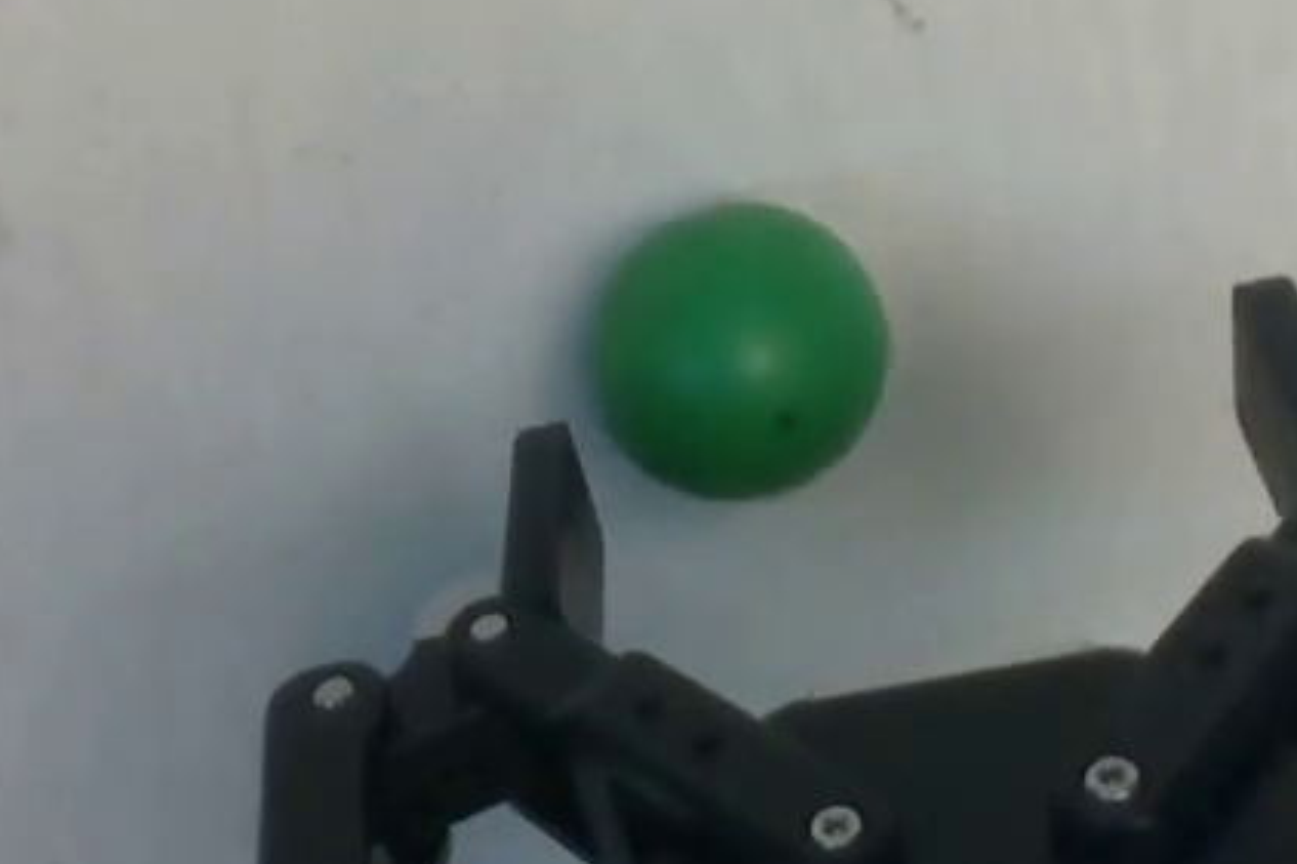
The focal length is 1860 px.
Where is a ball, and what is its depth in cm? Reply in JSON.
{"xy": [745, 352], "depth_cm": 25.7}
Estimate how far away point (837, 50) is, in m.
0.274
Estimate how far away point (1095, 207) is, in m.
0.295
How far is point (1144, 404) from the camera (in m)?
0.317
